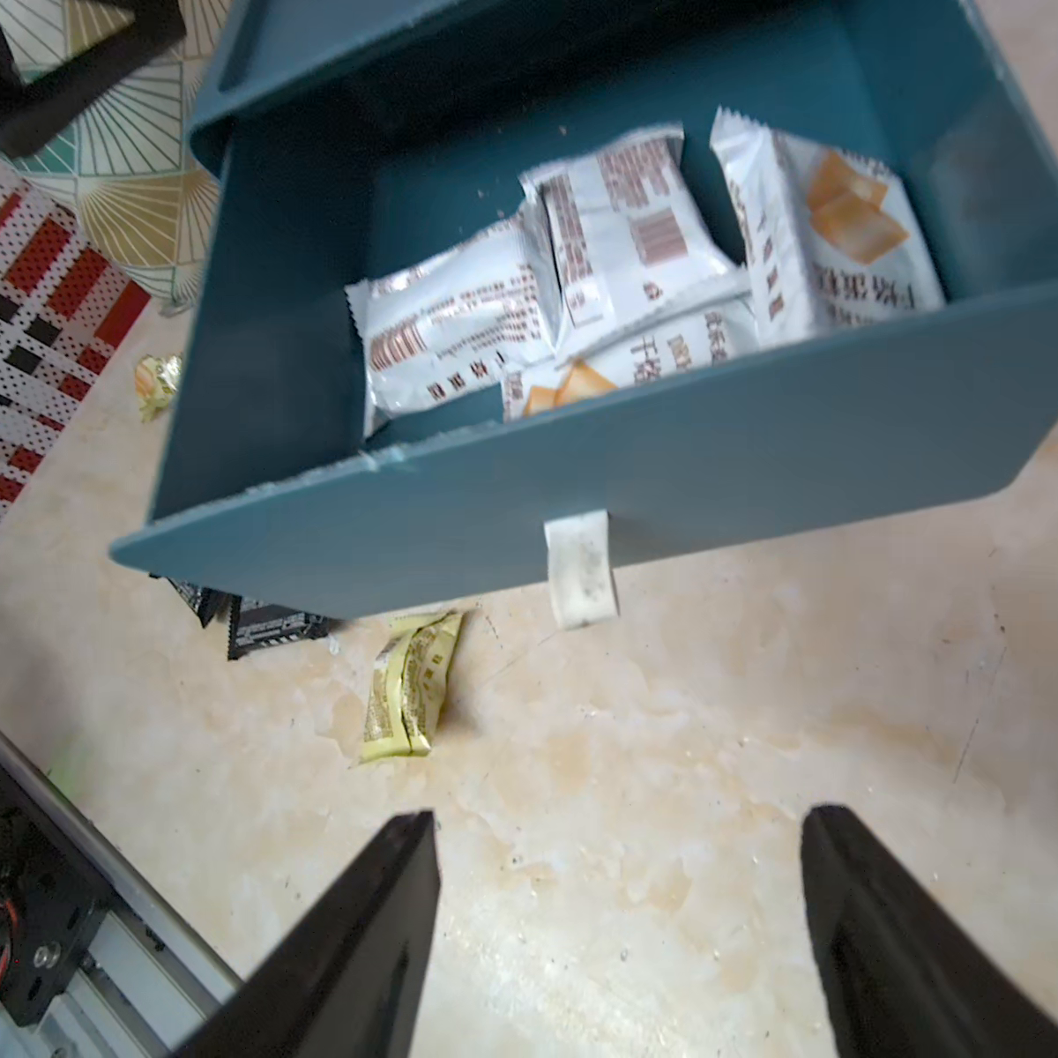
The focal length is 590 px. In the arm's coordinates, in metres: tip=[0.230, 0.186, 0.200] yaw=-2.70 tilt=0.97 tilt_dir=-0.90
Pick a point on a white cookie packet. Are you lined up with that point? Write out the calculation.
White cookie packet: at (456, 321)
Going straight down, the gripper lands at: (749, 849)
Offset right in the image: about -0.049 m
Offset up in the image: about 0.125 m
Image right, in the arm's axes = (cos(yaw), sin(yaw)) = (cos(-2.70), sin(-2.70)) = (-0.904, -0.427)
Image up, in the arm's axes = (-sin(yaw), cos(yaw)) = (0.427, -0.904)
Move = offset right * image right + offset up * image up = -0.049 * (-0.904, -0.427) + 0.125 * (0.427, -0.904) = (0.098, -0.092) m
New position = tip + move = (0.230, 0.186) + (0.098, -0.092) = (0.328, 0.094) m
Distance to move = sqrt(0.098^2 + (-0.092)^2) = 0.134 m
Lined up (within 0.02 m)? 0.134 >= 0.02, so no
